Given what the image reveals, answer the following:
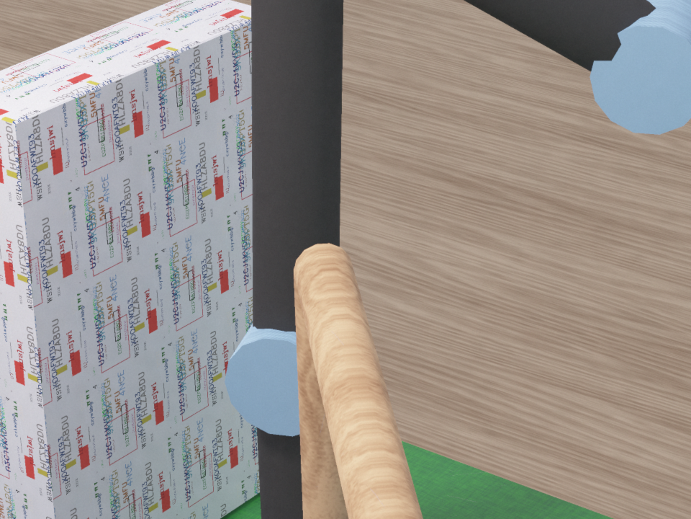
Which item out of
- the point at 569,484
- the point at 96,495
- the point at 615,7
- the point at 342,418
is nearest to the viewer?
the point at 342,418

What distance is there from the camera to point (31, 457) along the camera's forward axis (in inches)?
45.54

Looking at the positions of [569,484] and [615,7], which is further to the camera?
[569,484]

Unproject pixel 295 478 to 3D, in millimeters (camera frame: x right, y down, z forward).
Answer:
(-26, 113, 1110)

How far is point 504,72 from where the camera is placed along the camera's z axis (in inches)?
141.10

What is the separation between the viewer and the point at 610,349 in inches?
107.89

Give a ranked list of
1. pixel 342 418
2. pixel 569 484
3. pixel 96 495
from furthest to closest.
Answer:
pixel 569 484, pixel 96 495, pixel 342 418

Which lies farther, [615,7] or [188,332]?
[188,332]

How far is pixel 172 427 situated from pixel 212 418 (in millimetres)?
35

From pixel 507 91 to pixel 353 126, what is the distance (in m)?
0.28

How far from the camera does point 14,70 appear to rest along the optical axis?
1.12 metres

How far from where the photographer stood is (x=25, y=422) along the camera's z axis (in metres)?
1.15

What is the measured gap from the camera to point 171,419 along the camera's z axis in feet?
4.00

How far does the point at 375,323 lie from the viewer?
2.82 metres

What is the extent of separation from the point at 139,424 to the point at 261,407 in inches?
5.34

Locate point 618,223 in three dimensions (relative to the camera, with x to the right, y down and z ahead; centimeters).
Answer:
(38.9, -5.1, 306.3)

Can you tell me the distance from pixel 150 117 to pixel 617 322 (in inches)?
68.34

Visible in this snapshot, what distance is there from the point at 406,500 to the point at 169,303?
1.435 ft

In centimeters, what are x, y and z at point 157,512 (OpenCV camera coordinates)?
(-10.8, 14.4, 123.2)

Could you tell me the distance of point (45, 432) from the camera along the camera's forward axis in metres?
1.14

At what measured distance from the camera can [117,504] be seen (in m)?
1.20

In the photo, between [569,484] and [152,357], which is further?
[569,484]

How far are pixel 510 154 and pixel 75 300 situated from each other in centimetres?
220.0
